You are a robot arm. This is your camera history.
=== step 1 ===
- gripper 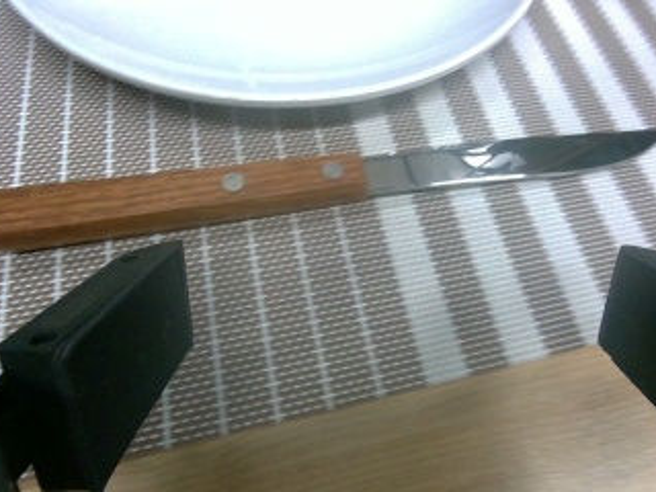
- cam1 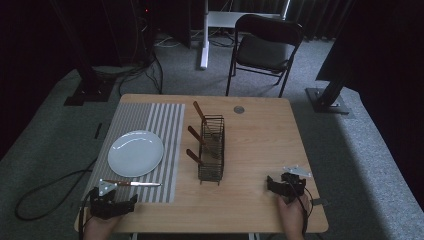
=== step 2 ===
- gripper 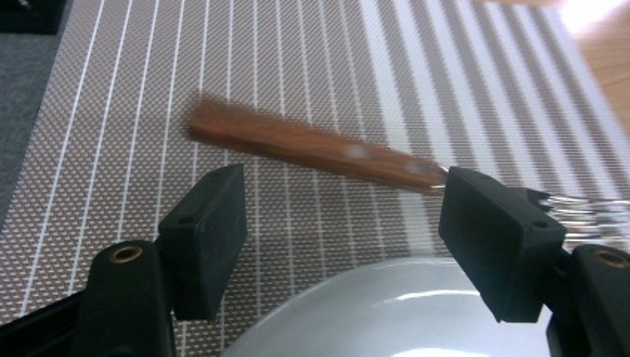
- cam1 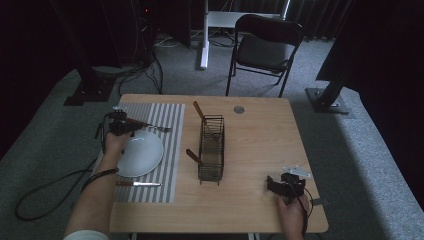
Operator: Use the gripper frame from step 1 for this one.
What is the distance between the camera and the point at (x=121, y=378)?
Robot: 7.1 centimetres.
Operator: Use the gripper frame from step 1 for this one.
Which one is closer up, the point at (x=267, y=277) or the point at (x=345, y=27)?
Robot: The point at (x=267, y=277).
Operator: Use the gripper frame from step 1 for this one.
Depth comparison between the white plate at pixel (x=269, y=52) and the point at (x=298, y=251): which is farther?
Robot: The white plate at pixel (x=269, y=52).
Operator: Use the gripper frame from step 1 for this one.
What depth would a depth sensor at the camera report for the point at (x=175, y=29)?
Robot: 16.0 centimetres.
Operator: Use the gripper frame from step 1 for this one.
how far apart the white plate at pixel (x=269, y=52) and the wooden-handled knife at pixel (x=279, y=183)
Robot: 6.0 centimetres.
